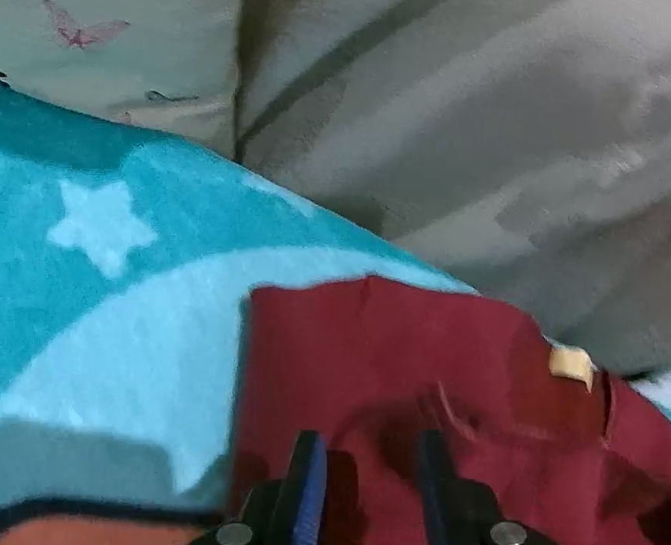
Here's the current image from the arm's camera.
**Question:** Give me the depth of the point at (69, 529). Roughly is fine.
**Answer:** Somewhere near 14 cm.

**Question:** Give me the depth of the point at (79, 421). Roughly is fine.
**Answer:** Roughly 16 cm.

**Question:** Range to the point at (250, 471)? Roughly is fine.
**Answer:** Its depth is about 17 cm.

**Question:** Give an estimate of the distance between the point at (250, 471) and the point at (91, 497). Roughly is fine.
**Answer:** It comes to 7 cm.

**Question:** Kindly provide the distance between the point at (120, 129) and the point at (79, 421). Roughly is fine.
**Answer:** About 16 cm.

